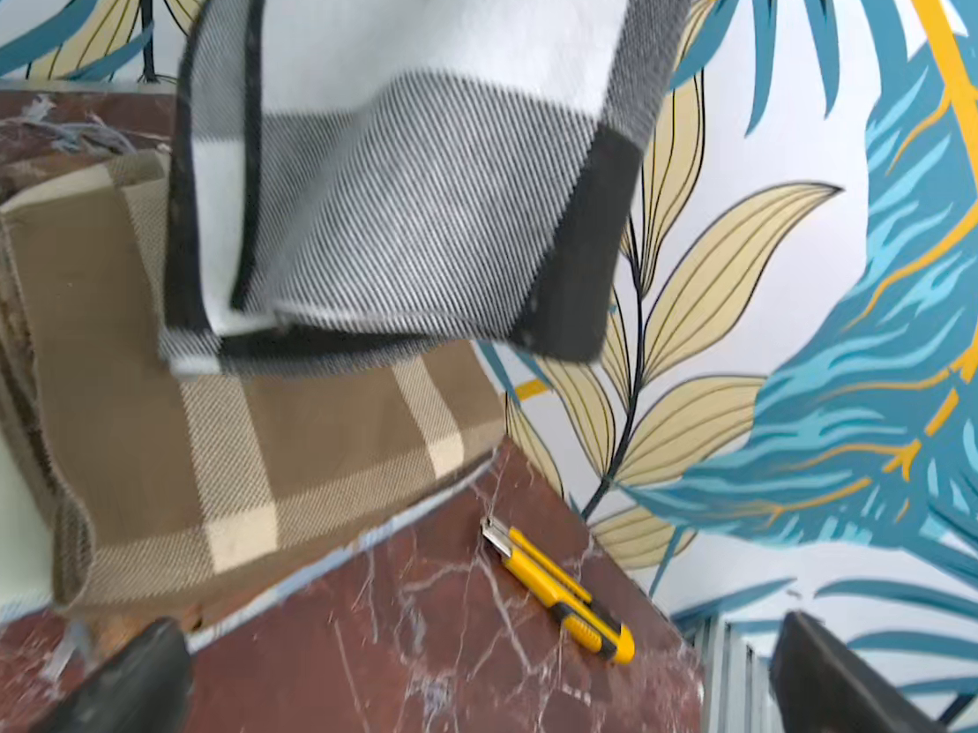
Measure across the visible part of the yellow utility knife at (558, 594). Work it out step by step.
Actual span ≈ 15.6 cm
Endpoints: (482, 523), (629, 660)
Span in the image = √((629 − 482)² + (660 − 523)²) = 201 px
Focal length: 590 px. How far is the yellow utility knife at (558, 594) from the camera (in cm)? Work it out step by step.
Distance = focal length × actual span ÷ span in the image = 590 × 15.6 ÷ 201 = 45.8 cm
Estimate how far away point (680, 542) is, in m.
0.605
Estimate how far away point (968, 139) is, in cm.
41.8
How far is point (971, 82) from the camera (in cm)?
40.9
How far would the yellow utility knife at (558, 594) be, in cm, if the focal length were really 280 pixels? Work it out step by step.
Distance = focal length × actual span ÷ span in the image = 280 × 15.6 ÷ 201 = 21.7 cm
